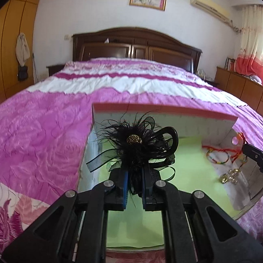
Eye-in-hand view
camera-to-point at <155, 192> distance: 7.2 centimetres
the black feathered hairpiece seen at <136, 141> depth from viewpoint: 11.6 centimetres
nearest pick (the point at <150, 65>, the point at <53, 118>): The point at <53, 118>
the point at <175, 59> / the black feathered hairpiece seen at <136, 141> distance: 194.0 centimetres
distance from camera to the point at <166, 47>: 152.1 centimetres
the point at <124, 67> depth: 107.6 centimetres
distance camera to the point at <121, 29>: 134.3 centimetres
